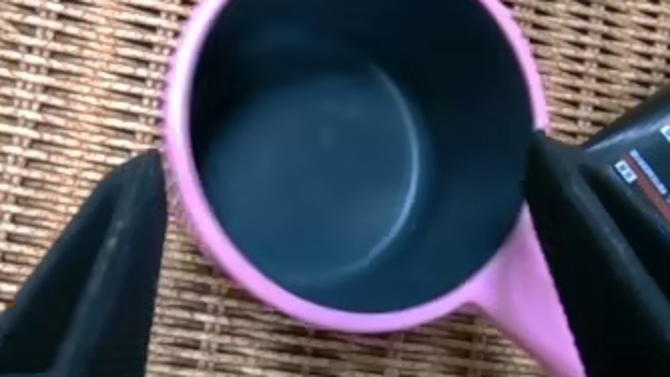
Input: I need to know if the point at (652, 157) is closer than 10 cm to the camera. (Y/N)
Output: N
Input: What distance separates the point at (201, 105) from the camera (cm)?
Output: That's 18.1 cm.
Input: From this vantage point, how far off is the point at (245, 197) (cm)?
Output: 18.8 cm or so.
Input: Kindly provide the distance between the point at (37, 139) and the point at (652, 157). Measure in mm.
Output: Roughly 188 mm.
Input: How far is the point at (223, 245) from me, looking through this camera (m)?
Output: Depth: 0.127 m.
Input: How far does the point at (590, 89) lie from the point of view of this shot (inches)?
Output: Roughly 9.1 in from the viewpoint.
